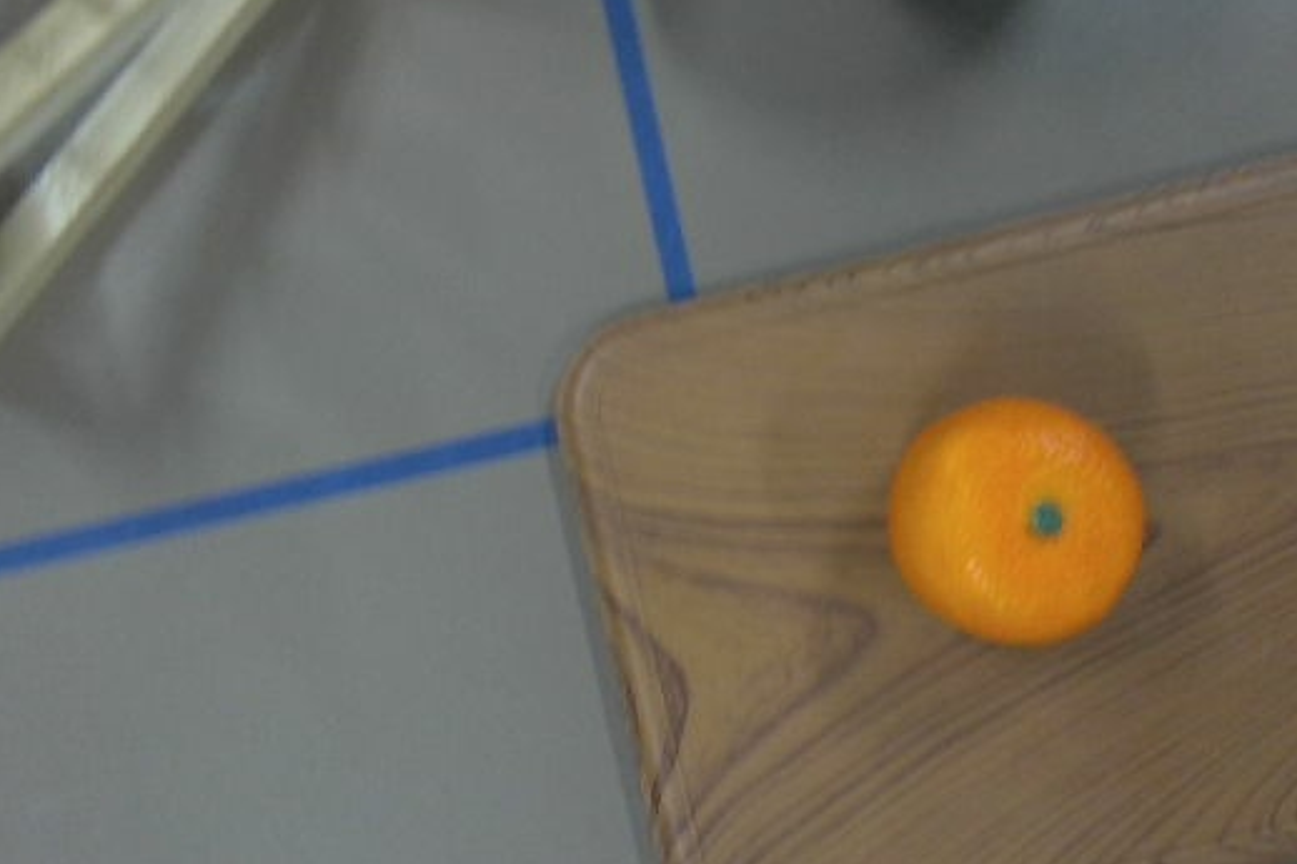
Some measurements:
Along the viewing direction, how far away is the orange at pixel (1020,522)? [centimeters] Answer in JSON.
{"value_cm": 33.1}

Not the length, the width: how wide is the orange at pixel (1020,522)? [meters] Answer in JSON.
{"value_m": 0.072}

